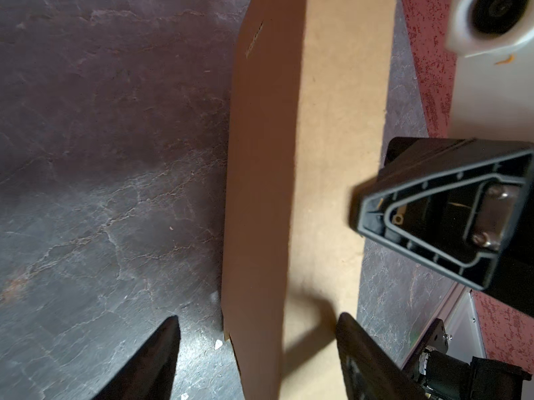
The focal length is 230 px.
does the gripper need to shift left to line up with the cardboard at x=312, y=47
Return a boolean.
False
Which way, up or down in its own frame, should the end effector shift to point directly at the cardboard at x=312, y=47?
Up.
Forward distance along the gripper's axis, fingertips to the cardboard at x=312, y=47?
3.2 centimeters forward.
